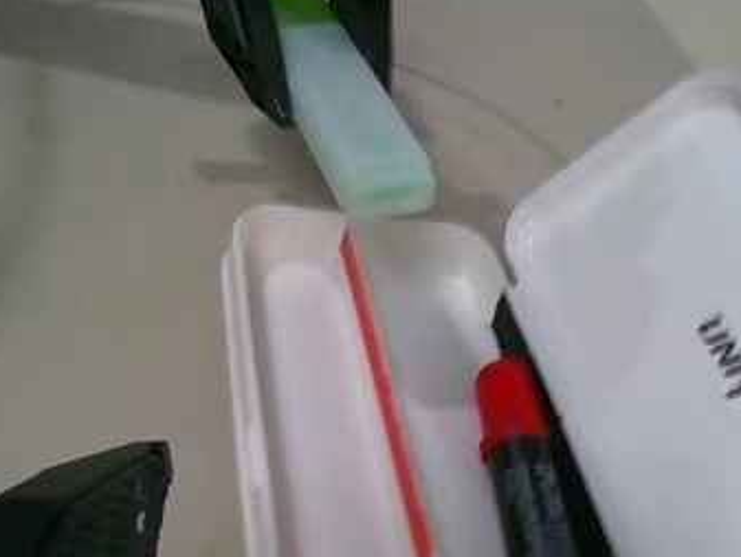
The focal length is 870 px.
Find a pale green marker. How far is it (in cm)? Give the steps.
Position in the image: (377, 168)
Endpoints: (295, 122), (375, 79)
Apparent size = √((375 - 295)² + (122 - 79)²) = 91 px
Actual size ≈ 2.7 cm
Depth = focal length · actual size / apparent size = 870 · 2.7 / 91 = 25.8 cm
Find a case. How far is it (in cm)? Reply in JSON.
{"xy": [709, 293], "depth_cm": 23.5}
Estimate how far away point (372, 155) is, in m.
0.242
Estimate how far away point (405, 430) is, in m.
0.235
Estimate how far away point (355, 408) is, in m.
0.252
